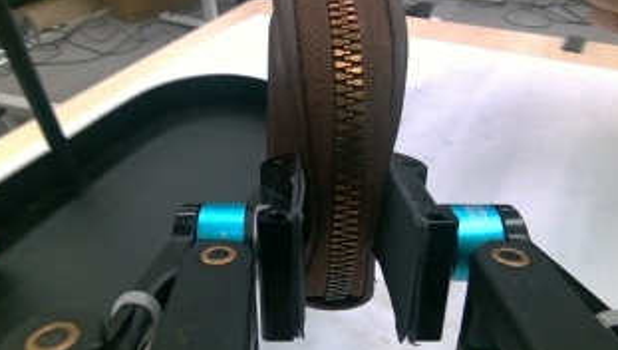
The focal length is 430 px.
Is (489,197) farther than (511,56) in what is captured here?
No

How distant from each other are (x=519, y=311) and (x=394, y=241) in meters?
0.033

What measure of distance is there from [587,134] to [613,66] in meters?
0.156

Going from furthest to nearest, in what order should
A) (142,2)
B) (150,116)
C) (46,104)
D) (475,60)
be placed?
(142,2), (475,60), (150,116), (46,104)

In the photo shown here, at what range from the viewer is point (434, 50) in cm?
47.1

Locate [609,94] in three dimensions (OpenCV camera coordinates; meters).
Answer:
(0.269, -0.072, 0.390)

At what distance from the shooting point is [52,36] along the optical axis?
2.253 metres

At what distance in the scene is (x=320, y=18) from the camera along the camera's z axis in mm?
85

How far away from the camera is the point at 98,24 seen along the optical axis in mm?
2371

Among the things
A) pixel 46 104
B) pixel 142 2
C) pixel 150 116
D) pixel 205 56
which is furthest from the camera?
pixel 142 2

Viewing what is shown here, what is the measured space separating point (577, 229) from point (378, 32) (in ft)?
0.792

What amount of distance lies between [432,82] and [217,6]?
209.5 cm

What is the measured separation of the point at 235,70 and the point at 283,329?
39.9 centimetres

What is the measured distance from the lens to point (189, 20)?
7.444 feet

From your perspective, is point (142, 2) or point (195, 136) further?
point (142, 2)

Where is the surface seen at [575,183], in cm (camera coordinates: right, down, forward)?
(18.3, 0.6, 29.8)

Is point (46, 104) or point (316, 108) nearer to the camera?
point (316, 108)

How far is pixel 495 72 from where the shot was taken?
0.428 metres

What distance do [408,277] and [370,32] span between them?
1.90 inches

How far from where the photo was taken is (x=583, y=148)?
329mm

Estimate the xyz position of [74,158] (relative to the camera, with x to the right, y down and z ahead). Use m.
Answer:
(-0.167, -0.012, 0.304)

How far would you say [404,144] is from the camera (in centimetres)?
33.9

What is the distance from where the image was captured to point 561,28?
211.9cm
